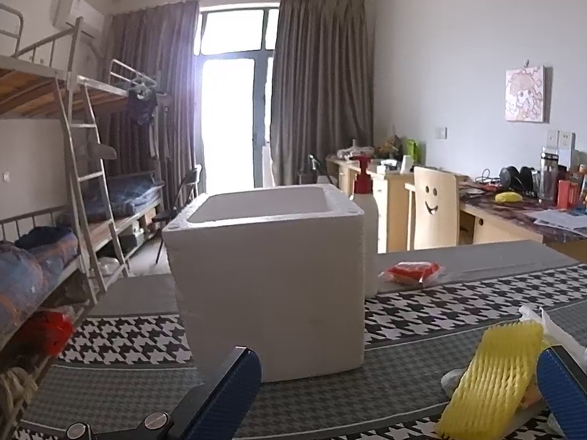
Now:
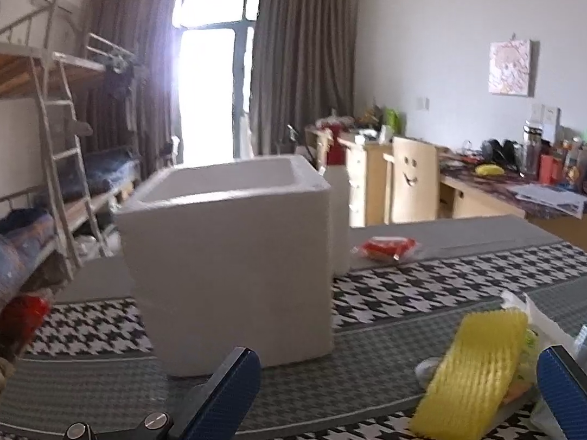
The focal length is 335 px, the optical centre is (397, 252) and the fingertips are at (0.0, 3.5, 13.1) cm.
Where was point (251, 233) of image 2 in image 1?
[292, 254]
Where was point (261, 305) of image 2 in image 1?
[299, 320]
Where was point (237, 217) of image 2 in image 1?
[277, 239]
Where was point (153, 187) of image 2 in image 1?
[195, 209]
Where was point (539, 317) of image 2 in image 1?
[555, 330]
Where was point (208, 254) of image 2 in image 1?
[251, 271]
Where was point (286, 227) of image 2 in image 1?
[323, 249]
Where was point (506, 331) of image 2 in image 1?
[523, 341]
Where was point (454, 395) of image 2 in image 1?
[477, 400]
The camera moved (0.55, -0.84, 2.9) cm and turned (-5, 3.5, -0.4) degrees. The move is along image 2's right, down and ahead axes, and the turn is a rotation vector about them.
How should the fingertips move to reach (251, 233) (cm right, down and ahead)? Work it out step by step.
In image 1: (292, 254)
Lens distortion: too large to triangulate
Depth by eye ≈ 22.6 cm
Right of the camera ≈ -10.6 cm
Down from the camera ≈ -1.4 cm
From the fingertips = (right, down, depth) − fingertips = (-10.6, -1.4, 22.6) − (0.0, 3.5, 13.1) = (-10.6, -4.9, 9.5) cm
Would closing now pinch that exact spot? no
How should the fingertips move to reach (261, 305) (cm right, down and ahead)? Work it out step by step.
In image 1: (299, 320)
Lens distortion: too large to triangulate
Depth by eye ≈ 25.2 cm
Right of the camera ≈ -11.0 cm
Down from the camera ≈ 4.3 cm
From the fingertips = (right, down, depth) − fingertips = (-11.0, 4.3, 25.2) − (0.0, 3.5, 13.1) = (-11.0, 0.8, 12.1) cm
Would closing now pinch that exact spot? no
